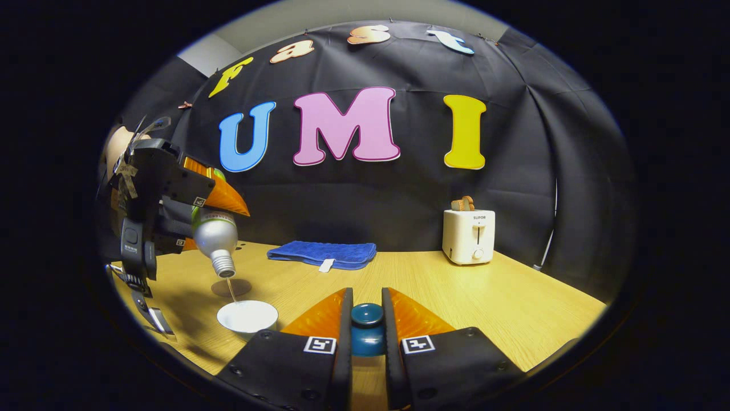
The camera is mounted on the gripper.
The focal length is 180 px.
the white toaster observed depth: 43.2 cm
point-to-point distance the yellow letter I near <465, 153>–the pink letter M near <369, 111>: 37.4 cm
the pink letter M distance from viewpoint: 55.0 cm
